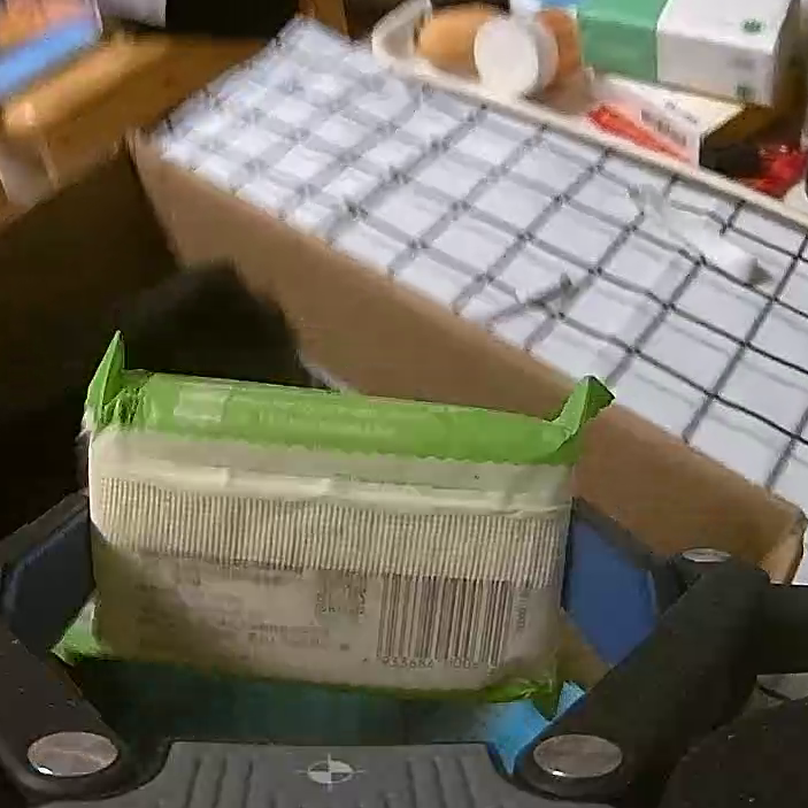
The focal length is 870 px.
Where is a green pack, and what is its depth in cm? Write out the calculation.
Pixel: (330, 537)
Edges: (89, 502), (567, 543)
Span in the image = √((567 - 89)² + (543 - 502)²) = 480 px
Actual span ≈ 6.7 cm
Distance from the camera = focal length · actual span / span in the image = 870 · 6.7 / 480 = 12.1 cm
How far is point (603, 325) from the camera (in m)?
0.431
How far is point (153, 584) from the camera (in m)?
0.114
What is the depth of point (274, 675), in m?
0.114
